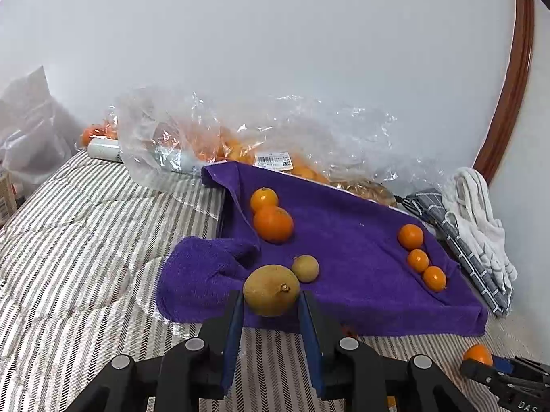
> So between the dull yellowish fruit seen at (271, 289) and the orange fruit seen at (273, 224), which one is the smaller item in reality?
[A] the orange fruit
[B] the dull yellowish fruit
B
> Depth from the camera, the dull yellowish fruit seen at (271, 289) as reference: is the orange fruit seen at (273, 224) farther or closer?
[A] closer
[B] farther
B
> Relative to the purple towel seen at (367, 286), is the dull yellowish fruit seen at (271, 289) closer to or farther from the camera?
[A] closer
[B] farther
A
